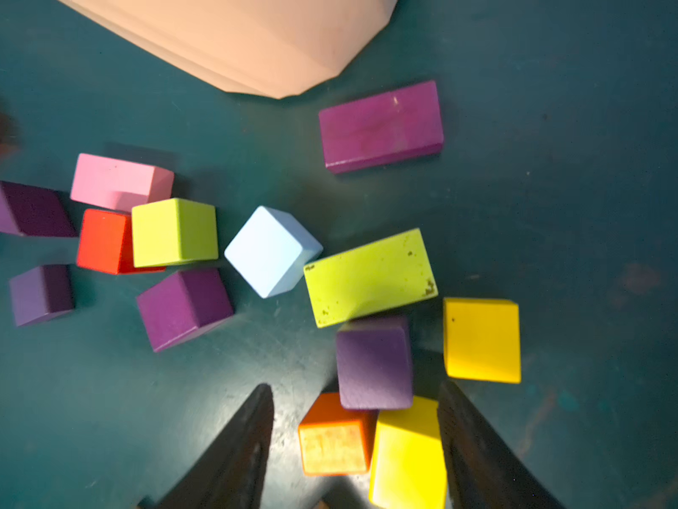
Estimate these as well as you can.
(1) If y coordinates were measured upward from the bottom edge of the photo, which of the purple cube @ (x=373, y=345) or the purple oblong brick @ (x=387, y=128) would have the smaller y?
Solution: the purple cube
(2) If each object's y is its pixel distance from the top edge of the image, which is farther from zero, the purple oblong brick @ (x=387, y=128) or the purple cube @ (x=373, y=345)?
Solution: the purple cube
